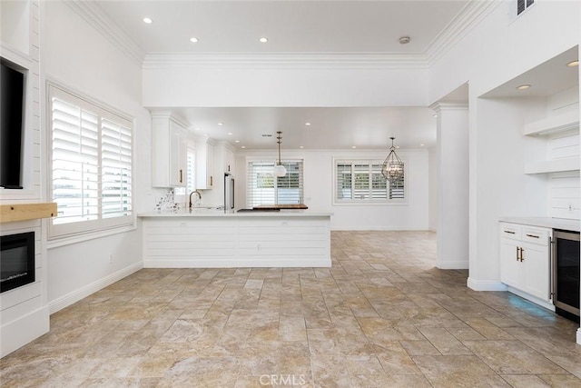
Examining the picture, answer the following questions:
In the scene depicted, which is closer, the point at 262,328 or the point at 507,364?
the point at 507,364

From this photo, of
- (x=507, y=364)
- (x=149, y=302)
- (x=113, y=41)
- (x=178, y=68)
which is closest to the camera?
(x=507, y=364)

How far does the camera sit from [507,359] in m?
2.12

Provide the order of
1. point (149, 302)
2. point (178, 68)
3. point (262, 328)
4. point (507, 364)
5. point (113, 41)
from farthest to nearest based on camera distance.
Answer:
point (178, 68), point (113, 41), point (149, 302), point (262, 328), point (507, 364)

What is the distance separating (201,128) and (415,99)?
421 cm

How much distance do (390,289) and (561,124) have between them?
2577mm

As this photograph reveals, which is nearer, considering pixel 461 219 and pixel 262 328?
pixel 262 328

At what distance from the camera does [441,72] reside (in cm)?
432

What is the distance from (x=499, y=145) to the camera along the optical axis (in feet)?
11.7

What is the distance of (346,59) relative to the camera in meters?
4.63

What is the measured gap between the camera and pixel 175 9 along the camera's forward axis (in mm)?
3449

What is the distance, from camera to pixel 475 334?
8.17 ft

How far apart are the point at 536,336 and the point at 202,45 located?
5.08 m

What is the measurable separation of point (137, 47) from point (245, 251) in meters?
3.49

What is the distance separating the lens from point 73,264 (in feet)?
10.7

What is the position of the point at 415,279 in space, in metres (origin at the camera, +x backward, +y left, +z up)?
(-4.15, -1.76, -1.20)

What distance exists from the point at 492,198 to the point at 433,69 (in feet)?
7.28

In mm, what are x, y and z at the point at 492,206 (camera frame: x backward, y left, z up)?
(-3586, -2457, -155)

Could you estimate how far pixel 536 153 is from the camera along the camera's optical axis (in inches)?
141

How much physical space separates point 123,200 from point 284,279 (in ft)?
8.39

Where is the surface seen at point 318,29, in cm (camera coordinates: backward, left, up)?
(-387, -36, 215)

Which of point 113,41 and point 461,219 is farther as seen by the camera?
point 461,219

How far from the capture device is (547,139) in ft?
11.7
